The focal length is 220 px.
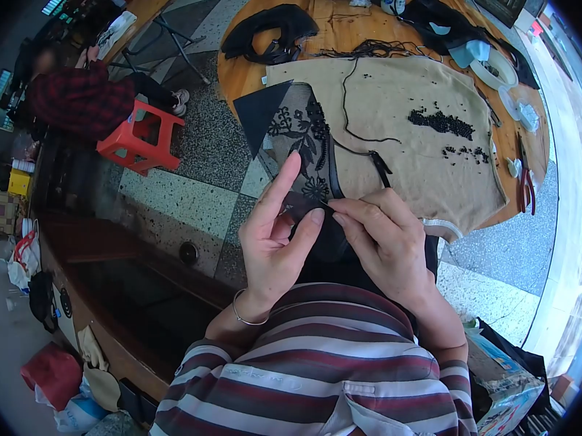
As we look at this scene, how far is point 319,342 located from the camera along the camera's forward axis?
210 millimetres

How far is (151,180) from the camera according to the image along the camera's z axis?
1317mm

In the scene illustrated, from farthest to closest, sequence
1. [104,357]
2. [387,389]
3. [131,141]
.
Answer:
[131,141] → [104,357] → [387,389]

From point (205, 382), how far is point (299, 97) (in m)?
0.291

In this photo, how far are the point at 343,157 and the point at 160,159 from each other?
1.225 m

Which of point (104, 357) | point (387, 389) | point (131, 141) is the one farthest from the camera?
point (131, 141)

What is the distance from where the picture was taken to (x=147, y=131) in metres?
1.360

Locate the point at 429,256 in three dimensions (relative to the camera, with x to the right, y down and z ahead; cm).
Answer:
(28.0, 7.7, 38.3)

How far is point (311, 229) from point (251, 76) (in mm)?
375

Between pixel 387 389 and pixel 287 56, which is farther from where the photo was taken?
pixel 287 56

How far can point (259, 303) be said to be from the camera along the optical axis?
0.738 feet

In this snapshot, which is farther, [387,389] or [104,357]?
[104,357]

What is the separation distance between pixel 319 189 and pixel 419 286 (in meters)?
0.136

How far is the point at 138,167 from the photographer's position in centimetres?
123.3

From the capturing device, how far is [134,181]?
135.7cm

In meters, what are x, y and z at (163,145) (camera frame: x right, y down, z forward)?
(-0.758, -0.437, 1.133)

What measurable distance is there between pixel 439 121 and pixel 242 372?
46.8 cm

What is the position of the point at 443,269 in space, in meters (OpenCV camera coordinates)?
(0.768, 0.258, 0.909)

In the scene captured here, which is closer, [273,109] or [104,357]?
[273,109]

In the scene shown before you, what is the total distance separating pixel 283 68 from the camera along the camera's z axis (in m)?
0.376

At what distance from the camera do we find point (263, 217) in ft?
0.619

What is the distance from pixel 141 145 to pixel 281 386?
1.293 m

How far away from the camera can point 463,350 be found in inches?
8.91
